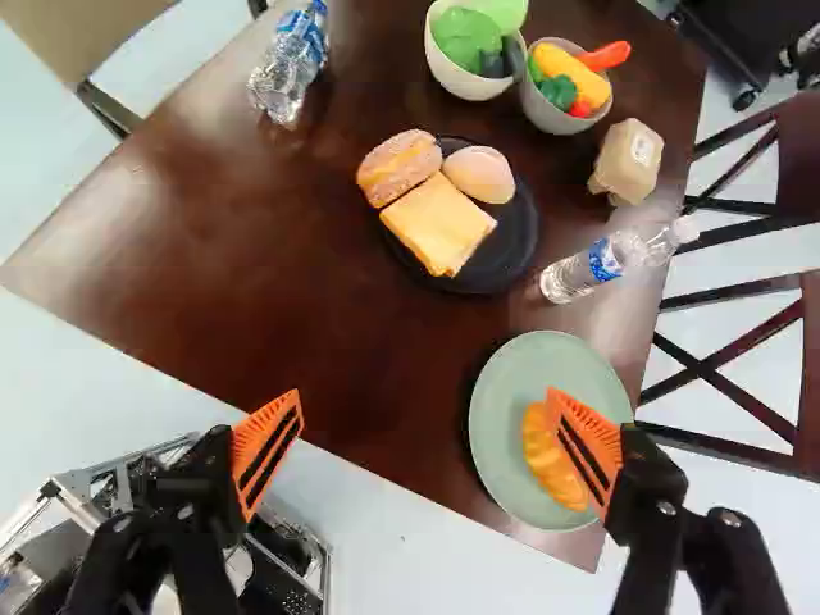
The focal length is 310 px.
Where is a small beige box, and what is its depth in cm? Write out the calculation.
Location: (627, 163)
Edges: (613, 205), (644, 124)
Apparent size = sqrt((644 - 613)^2 + (205 - 124)^2) = 87 px
Actual size: about 13.8 cm
Distance from the camera = focal length * actual size / apparent size = 310 * 13.8 / 87 = 49.2 cm
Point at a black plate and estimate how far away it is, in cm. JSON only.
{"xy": [513, 250], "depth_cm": 46.3}
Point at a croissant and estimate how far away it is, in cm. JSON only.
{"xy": [552, 456], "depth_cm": 37.9}
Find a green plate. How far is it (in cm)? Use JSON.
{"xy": [502, 406], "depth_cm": 41.0}
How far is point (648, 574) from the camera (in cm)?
8.4
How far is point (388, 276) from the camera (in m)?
0.412
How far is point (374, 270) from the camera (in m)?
0.408
